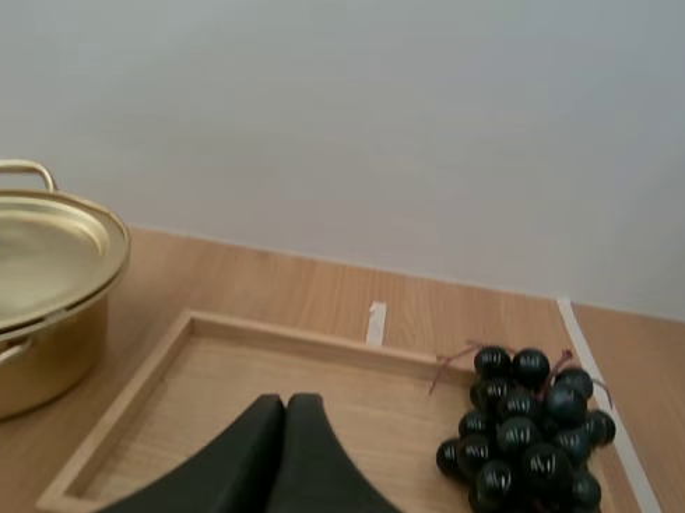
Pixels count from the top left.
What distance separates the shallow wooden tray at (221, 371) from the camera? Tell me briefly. 33.8 cm.
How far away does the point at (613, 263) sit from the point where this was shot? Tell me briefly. 46.7 cm or so.
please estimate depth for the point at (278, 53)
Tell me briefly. Its depth is about 42.7 cm.
